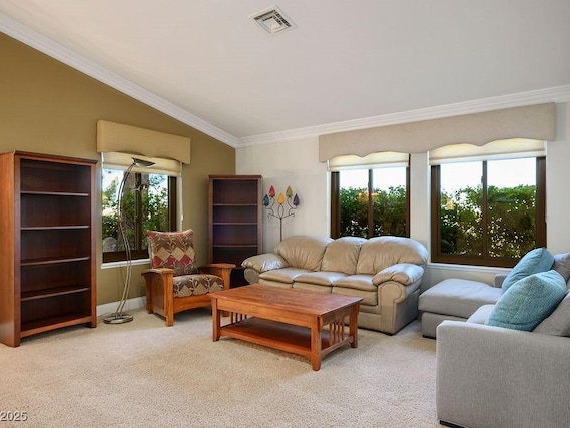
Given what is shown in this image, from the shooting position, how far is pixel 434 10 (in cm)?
297

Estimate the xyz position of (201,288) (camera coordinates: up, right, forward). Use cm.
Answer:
(-87, -97, 459)

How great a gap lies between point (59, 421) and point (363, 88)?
3953mm

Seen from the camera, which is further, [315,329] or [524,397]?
[315,329]

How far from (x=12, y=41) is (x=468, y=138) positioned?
16.2 feet

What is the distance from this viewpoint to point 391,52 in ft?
11.8

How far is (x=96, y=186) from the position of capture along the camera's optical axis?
4.44 m

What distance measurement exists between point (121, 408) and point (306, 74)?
11.4ft

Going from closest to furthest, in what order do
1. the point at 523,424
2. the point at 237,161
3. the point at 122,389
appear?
the point at 523,424, the point at 122,389, the point at 237,161

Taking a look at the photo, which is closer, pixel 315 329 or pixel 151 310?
pixel 315 329

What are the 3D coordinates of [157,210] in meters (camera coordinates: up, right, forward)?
(0.04, -1.78, 5.48)

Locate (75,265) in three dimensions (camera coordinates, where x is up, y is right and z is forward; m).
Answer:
(-0.59, -2.40, 4.51)

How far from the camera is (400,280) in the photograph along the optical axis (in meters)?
3.85

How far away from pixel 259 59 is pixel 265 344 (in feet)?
9.20

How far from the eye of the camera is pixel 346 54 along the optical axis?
372 centimetres

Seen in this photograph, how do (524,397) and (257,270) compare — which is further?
(257,270)

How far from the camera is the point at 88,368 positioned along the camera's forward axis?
3.13 metres

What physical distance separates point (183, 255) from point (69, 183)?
60.6 inches

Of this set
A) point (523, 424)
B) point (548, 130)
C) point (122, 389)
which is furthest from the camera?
point (548, 130)

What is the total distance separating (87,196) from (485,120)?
4.46 meters

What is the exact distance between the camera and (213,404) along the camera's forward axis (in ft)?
8.26

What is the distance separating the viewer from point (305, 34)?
3513mm

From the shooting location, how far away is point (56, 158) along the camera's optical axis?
3.90 metres
